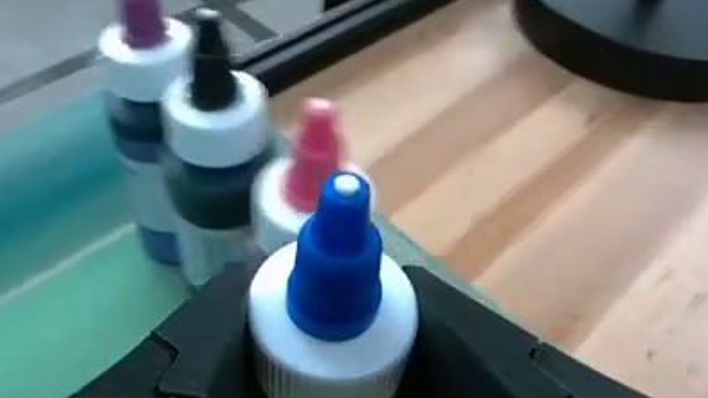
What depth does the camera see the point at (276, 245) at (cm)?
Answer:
Roughly 13.2 cm.
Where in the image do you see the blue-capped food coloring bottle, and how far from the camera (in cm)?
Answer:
(334, 308), 8.3 cm
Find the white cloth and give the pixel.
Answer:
The camera can't see the white cloth from here.
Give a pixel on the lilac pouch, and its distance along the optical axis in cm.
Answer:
I can't find the lilac pouch in this picture.
